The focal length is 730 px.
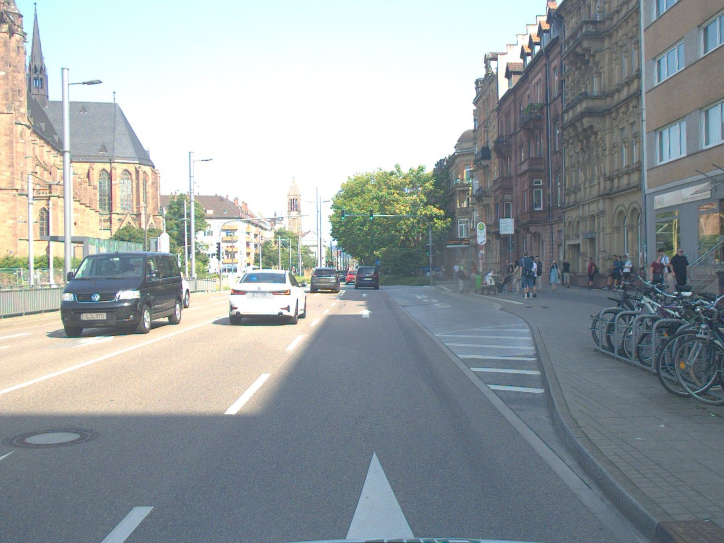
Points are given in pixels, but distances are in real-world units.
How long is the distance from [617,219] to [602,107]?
593 centimetres

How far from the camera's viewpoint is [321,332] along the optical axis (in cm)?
1718

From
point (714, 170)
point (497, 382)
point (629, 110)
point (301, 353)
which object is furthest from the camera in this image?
point (629, 110)

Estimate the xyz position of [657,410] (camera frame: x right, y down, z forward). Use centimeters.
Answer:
(288, 129, 704)

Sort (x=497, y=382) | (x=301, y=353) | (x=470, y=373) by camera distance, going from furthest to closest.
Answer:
(x=301, y=353), (x=470, y=373), (x=497, y=382)

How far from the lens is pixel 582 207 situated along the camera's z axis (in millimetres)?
42609

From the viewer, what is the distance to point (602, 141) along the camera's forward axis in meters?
39.1

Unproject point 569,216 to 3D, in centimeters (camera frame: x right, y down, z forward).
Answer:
(1330, -337, 4634)

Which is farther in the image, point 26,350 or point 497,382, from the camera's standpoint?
point 26,350

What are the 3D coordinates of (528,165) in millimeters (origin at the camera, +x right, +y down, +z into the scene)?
(11867, -7191, 51775)

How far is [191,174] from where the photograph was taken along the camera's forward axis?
48094 mm

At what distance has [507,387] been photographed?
9323mm

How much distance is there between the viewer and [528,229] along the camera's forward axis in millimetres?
54558

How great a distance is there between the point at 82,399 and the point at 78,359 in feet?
13.6

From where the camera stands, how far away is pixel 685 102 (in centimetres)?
2951

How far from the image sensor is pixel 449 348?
13763 mm

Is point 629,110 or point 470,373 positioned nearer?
point 470,373

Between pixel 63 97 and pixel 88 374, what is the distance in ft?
67.7

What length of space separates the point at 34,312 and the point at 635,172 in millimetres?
26923

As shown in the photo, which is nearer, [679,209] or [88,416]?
[88,416]

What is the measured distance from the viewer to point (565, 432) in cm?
671

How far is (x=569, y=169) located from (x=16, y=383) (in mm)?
41777

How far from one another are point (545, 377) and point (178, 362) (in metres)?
5.80
